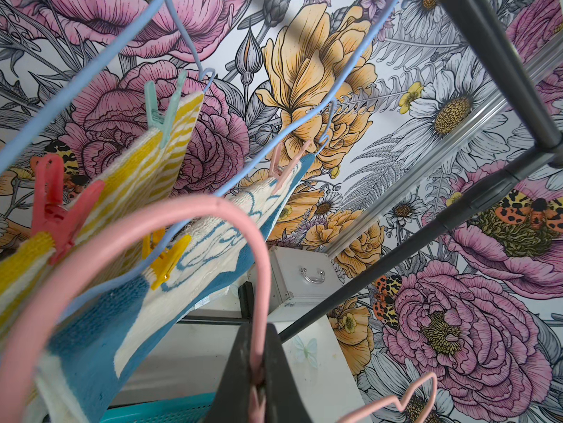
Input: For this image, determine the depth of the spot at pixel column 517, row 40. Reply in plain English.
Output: The image puts the spot at pixel column 517, row 40 at a depth of 573mm.
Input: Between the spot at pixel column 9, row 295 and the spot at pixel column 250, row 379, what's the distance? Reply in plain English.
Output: The distance of the spot at pixel column 9, row 295 from the spot at pixel column 250, row 379 is about 105mm.
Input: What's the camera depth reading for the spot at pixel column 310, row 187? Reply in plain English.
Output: From where the picture was taken, the spot at pixel column 310, row 187 is about 685mm away.
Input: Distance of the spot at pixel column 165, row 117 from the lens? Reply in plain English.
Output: The distance from the camera to the spot at pixel column 165, row 117 is 208mm.
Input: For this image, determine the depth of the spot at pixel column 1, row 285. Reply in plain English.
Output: The camera depth at the spot at pixel column 1, row 285 is 85mm.
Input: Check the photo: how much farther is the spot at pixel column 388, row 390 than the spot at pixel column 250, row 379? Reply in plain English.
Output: Relative to the spot at pixel column 250, row 379, the spot at pixel column 388, row 390 is further back by 712mm.
